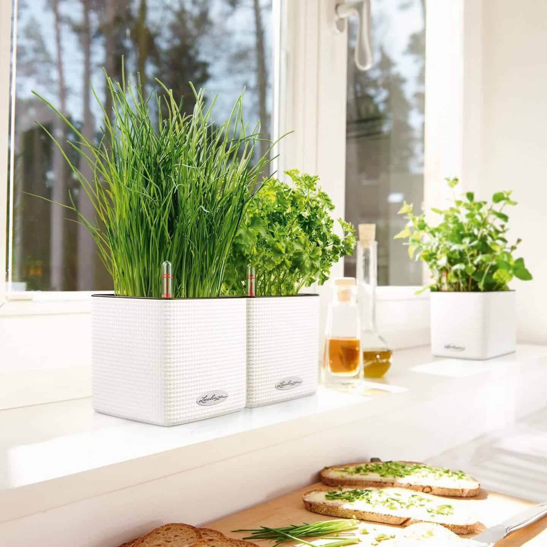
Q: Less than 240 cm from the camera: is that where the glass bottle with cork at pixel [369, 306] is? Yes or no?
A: yes
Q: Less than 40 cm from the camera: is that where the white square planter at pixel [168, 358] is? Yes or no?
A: no
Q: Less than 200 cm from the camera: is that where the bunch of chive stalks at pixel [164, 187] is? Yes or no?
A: yes
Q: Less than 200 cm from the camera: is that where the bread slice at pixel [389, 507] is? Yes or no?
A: yes
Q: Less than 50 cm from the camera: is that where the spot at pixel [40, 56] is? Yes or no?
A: no
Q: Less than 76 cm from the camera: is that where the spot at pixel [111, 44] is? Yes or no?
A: no
